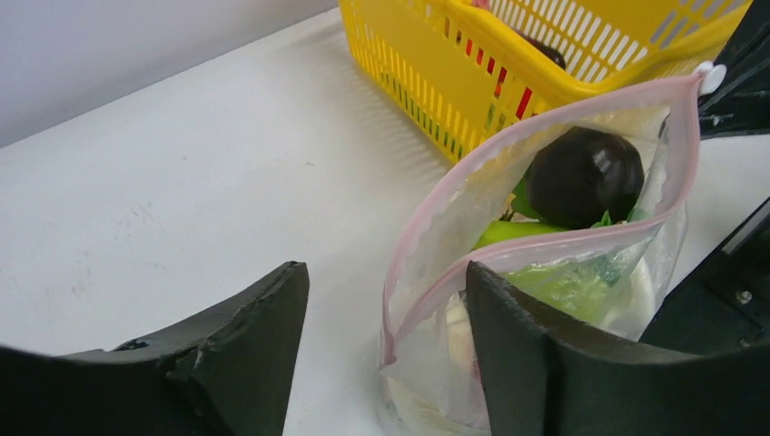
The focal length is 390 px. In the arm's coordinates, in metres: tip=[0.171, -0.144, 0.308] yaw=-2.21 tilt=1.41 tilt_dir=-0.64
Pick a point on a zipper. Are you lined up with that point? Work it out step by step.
Zipper: pixel (693, 136)
Where the gripper would land, going straight down: (388, 384)
Error right in the picture ≈ 0.152 m
Error up in the picture ≈ 0.074 m
Picture right, in the arm's axes = (cos(yaw), sin(yaw)) = (cos(-2.21), sin(-2.21)) = (-0.597, -0.803)
Picture up, in the arm's axes = (-sin(yaw), cos(yaw)) = (0.803, -0.597)
Move = error right × picture right + error up × picture up = 0.152 × (-0.597, -0.803) + 0.074 × (0.803, -0.597) = (-0.031, -0.166) m
Target = tip + move = (0.171, -0.144) + (-0.031, -0.166) = (0.140, -0.310) m
Length of the move = √((-0.031)² + (-0.166)²) = 0.169 m
Lined up (within 0.02 m)? 0.169 ≥ 0.02, so no
